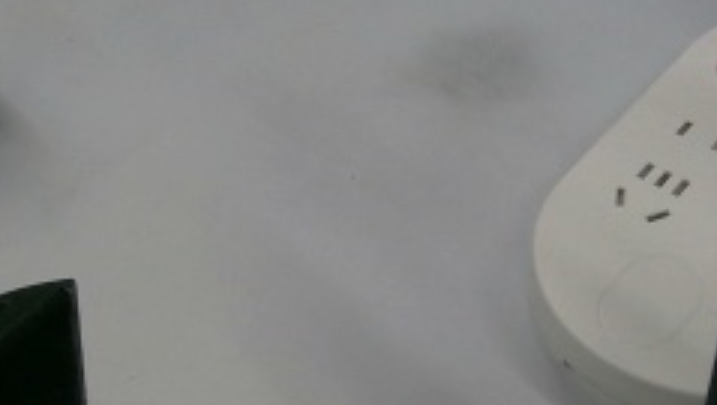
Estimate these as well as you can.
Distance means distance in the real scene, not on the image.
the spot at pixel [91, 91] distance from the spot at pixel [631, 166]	28.8 centimetres
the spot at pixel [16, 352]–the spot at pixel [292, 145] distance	24.4 centimetres
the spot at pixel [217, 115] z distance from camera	33.7 centimetres
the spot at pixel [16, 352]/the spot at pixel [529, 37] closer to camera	The spot at pixel [16, 352]
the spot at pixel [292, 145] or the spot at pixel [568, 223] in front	The spot at pixel [568, 223]
